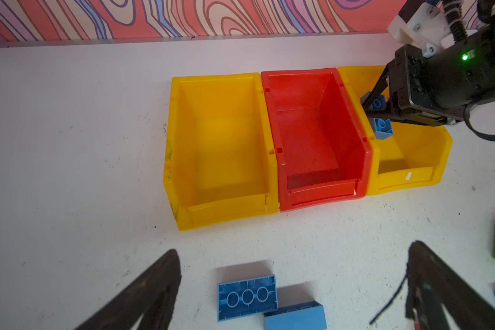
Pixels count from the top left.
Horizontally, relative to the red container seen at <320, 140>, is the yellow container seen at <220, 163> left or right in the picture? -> Left
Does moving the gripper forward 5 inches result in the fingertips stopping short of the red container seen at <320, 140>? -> Yep
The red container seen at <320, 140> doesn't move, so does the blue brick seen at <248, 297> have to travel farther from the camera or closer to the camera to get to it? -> Farther
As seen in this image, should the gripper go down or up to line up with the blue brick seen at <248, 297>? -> Down
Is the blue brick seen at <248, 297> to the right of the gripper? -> Nope
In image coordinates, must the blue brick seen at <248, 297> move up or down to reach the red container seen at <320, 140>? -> Up
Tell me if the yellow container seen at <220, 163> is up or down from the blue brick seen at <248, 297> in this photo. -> Up
